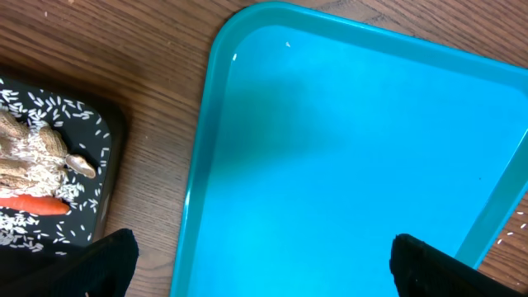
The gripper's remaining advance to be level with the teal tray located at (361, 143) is 14.6 centimetres.
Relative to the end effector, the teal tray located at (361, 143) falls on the right.
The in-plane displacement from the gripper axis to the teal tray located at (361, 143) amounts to 8.6 centimetres to the right and 2.8 centimetres down.
